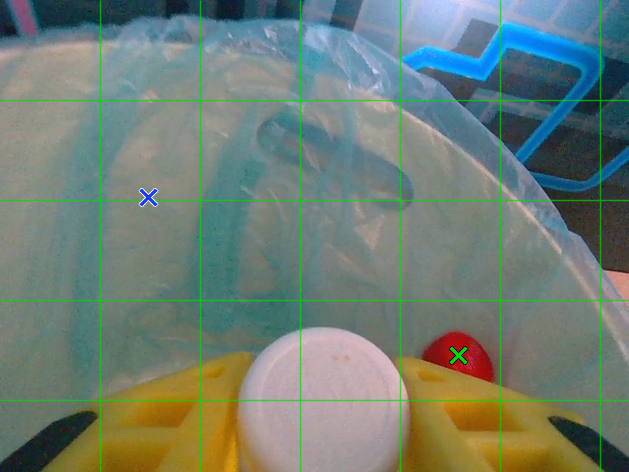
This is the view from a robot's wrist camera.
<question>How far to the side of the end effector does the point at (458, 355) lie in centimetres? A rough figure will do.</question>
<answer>right 7 cm</answer>
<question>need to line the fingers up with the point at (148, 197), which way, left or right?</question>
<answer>left</answer>
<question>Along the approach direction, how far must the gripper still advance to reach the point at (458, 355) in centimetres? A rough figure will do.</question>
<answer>7 cm</answer>
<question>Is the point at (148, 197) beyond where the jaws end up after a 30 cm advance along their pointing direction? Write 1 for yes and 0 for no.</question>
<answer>0</answer>
